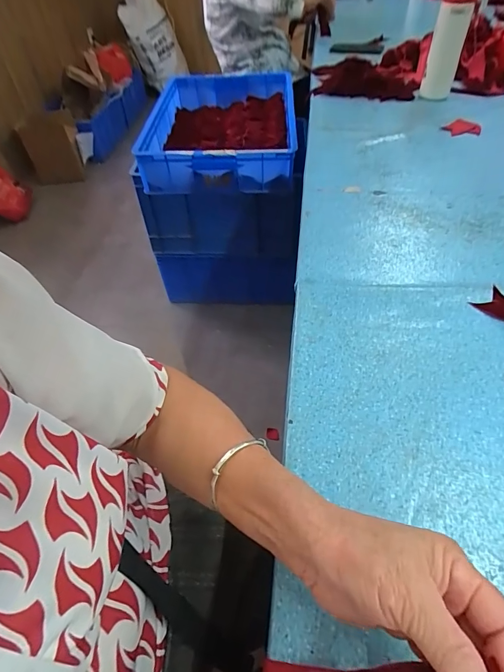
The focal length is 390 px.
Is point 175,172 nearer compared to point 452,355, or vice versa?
point 452,355

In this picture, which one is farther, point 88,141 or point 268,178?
point 88,141

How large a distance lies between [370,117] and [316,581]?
90.9cm

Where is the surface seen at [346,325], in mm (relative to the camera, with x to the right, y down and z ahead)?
(110, -12, 451)

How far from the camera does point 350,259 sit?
0.530 meters

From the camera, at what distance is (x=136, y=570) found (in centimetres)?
32.2

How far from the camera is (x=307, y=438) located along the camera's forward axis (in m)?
0.359

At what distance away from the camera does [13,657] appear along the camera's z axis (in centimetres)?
19.3

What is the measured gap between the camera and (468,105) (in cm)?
88.4

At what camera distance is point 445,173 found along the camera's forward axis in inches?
26.60

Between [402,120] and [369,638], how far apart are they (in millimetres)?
933

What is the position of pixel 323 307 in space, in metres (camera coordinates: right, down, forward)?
(0.087, -0.034, 0.469)

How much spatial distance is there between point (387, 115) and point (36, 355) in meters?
0.905

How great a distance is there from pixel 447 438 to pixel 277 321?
1.048 meters

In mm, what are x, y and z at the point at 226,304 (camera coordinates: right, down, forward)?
(-102, -126, 1521)

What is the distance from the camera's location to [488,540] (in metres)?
0.296

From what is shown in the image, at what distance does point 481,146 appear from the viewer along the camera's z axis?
757 millimetres

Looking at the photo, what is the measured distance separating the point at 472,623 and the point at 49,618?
223 mm

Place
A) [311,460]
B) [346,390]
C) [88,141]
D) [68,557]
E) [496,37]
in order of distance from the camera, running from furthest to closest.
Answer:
[88,141] → [496,37] → [346,390] → [311,460] → [68,557]

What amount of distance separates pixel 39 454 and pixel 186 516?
226 millimetres

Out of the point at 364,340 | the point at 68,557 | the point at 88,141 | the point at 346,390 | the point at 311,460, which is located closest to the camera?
the point at 68,557

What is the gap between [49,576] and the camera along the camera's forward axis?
21.2 centimetres

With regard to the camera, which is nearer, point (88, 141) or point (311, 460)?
point (311, 460)
